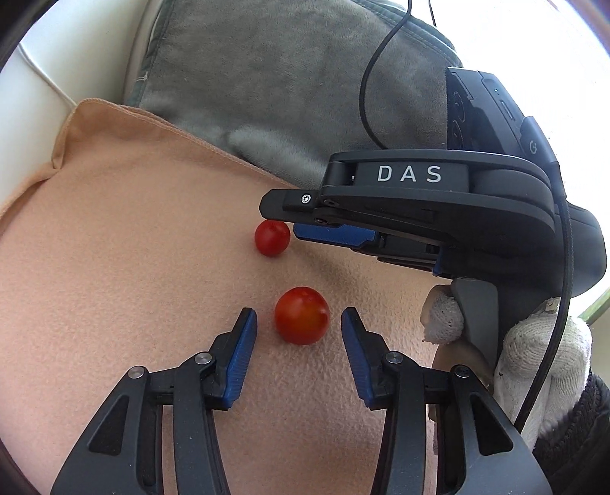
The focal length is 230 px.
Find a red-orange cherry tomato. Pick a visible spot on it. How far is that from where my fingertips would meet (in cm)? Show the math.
Where the fingertips would meet: pixel (300, 313), depth ≈ 13.1 cm
Red-orange cherry tomato: pixel (301, 312), depth ≈ 11.8 cm
Forward = object depth − fingertip depth = 11.8 − 13.1 = -1.3 cm
Right of the fingertips ≈ 0.1 cm
Down from the fingertips ≈ -0.4 cm
Distance = √(forward² + right² + down²) = √((-1.3)² + 0.1² + (-0.4)²) = 1.4 cm
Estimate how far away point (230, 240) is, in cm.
15.3
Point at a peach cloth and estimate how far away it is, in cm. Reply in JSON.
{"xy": [130, 258], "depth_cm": 10.9}
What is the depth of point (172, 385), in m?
0.061
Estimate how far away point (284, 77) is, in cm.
14.9
